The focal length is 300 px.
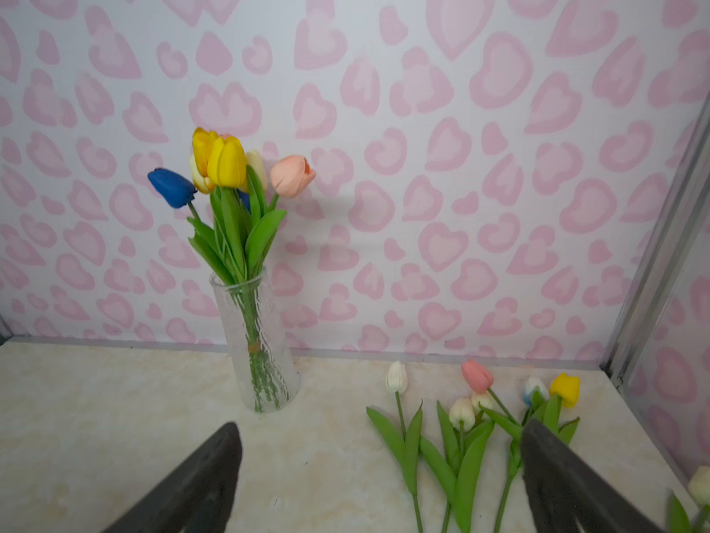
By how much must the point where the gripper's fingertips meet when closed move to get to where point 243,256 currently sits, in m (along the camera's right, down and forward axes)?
(-0.132, -0.061, 0.258)

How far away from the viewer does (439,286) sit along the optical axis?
18.60 inches

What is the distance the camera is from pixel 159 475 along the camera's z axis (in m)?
0.39

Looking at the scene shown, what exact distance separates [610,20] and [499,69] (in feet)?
0.38

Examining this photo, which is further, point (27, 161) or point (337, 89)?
point (27, 161)

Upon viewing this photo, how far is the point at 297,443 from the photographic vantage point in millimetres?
401

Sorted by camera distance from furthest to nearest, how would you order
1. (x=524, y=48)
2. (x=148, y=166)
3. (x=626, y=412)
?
(x=148, y=166) > (x=626, y=412) > (x=524, y=48)

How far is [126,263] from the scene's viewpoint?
55.8 cm

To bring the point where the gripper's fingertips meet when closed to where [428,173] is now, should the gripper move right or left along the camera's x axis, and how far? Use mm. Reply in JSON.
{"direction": "right", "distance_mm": 96}

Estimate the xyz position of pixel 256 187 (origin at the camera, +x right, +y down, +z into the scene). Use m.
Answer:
(-0.106, -0.081, 0.336)

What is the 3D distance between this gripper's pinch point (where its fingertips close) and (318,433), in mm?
358

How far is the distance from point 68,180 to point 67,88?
13.1cm

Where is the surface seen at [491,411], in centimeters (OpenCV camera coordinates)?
(17.9, 17.7, 37.5)

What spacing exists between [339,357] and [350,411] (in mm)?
109

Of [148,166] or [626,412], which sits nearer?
[626,412]

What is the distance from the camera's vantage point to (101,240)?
547 mm

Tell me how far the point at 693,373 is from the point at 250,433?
593mm

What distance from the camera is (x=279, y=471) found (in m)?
0.37

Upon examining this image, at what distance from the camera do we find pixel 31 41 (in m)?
0.43

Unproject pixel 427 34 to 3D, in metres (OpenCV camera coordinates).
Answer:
(0.084, -0.250, 0.339)

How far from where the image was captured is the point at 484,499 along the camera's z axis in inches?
12.55

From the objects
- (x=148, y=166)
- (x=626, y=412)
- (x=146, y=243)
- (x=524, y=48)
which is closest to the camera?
(x=524, y=48)

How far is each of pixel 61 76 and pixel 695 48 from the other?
0.78m

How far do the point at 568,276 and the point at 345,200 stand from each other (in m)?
0.35

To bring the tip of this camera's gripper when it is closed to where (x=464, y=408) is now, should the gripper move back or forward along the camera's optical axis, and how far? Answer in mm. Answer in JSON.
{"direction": "forward", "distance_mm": 283}

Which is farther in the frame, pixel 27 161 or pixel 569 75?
pixel 27 161

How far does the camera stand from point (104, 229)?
0.54 meters
